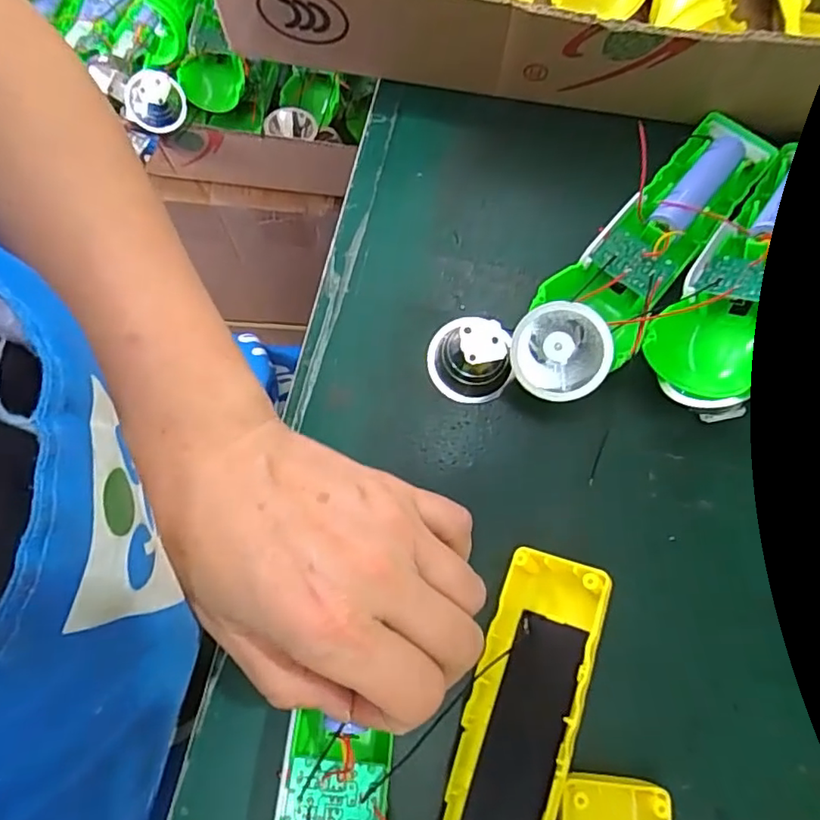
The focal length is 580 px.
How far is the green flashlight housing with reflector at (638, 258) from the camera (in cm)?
28.9
